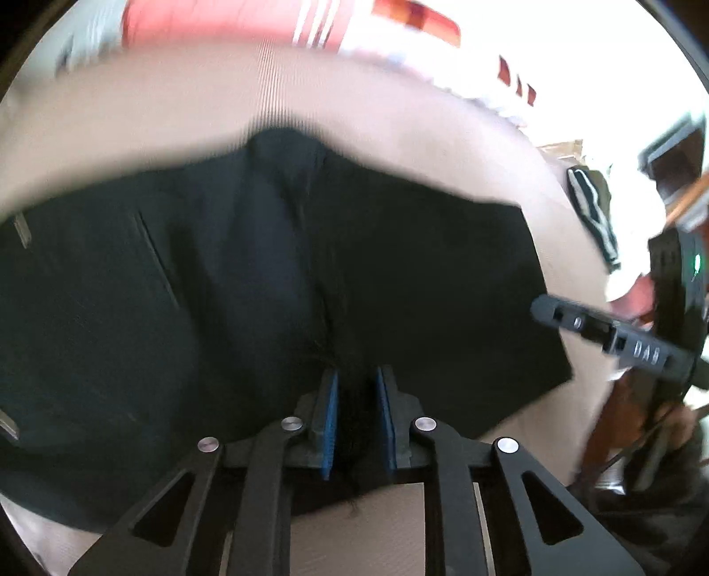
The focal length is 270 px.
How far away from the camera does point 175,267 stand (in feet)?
0.431

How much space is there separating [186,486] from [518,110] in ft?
2.470

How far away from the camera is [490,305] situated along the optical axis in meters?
0.214

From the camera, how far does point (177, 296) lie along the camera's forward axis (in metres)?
0.128

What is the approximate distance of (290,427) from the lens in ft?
0.251

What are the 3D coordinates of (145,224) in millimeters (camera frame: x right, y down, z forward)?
(-130, -46, 128)

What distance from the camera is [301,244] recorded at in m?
0.167

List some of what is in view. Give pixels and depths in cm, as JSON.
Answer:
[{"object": "beige bed cover", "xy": [176, 111], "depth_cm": 17.3}]

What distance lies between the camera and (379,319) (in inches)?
6.82

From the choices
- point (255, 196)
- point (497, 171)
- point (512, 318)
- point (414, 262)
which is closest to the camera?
point (255, 196)

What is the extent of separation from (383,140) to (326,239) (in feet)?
0.533

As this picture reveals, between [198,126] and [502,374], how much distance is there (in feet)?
1.126

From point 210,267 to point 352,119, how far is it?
0.735 ft

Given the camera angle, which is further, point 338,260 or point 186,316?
point 338,260

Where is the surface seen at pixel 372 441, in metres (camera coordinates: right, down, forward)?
(0.010, 0.084, 0.146)

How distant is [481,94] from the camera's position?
1.305 ft

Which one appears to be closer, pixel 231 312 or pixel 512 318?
pixel 231 312

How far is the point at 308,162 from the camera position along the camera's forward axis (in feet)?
0.610
